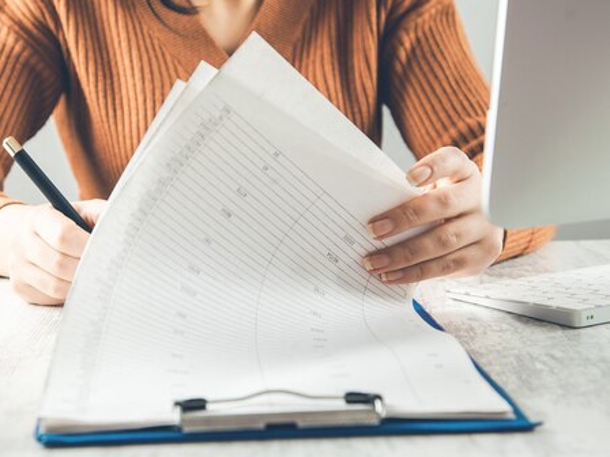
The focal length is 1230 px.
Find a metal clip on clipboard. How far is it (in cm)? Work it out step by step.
Location: (281, 412)
Opposite edges: (180, 415), (384, 407)
Span in the image = √((384 − 180)² + (415 − 407)²) = 204 px
True span ≈ 9.4 cm
Distance from the camera = focal length × true span ÷ span in the image = 1230 × 9.4 ÷ 204 = 56.7 cm
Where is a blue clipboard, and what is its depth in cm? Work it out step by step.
Location: (309, 431)
Opposite edges: (44, 444), (538, 423)
Span in the image = √((538 − 44)² + (444 − 423)²) = 494 px
True span ≈ 22.5 cm
Distance from the camera = focal length × true span ÷ span in the image = 1230 × 22.5 ÷ 494 = 56.0 cm
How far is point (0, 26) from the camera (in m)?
1.094
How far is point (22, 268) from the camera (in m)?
0.784
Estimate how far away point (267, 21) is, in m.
1.135
